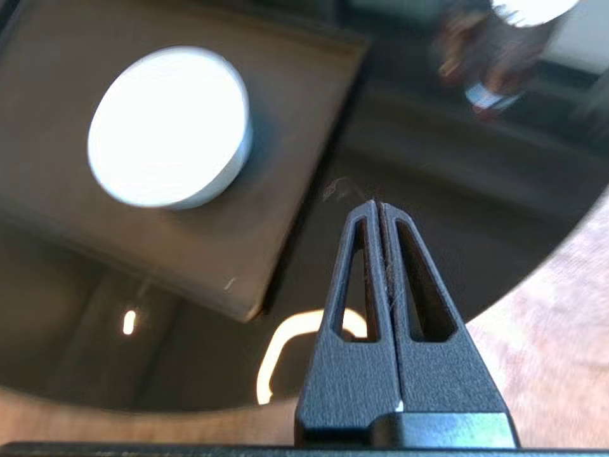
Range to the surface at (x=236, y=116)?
33.1 centimeters

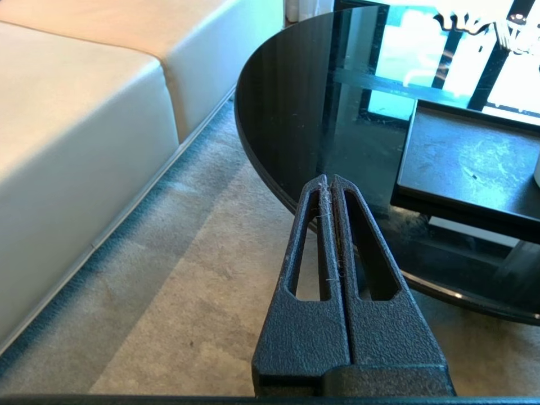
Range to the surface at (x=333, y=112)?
64.8 centimeters

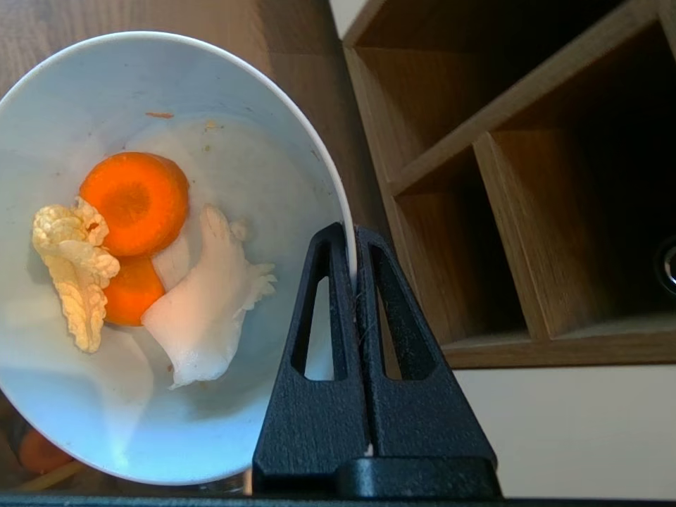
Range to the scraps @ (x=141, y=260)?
16.0 centimeters

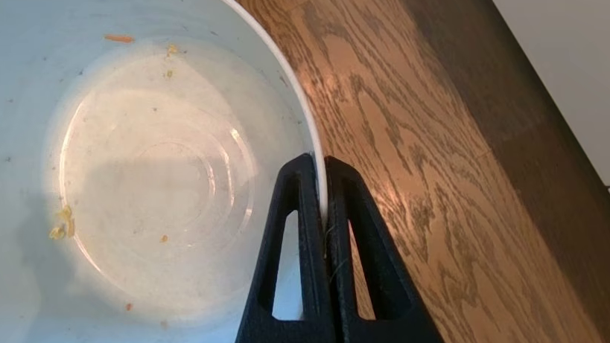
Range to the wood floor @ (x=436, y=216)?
66.9 centimeters

